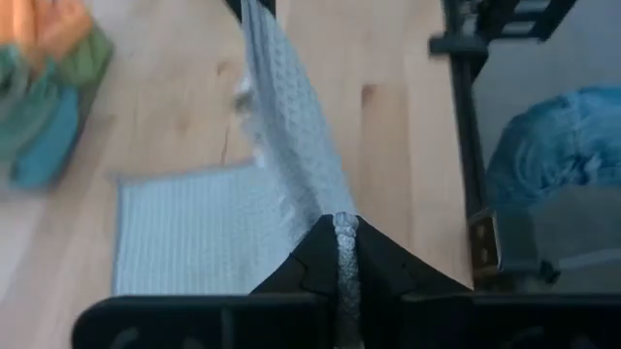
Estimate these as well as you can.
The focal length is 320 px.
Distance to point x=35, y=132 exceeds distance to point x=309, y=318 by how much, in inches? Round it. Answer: approx. 11 inches
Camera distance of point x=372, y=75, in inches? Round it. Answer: approx. 13 inches
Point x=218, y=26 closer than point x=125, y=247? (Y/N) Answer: N
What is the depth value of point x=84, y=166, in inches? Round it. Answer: approx. 13 inches
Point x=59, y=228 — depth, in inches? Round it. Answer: approx. 12 inches
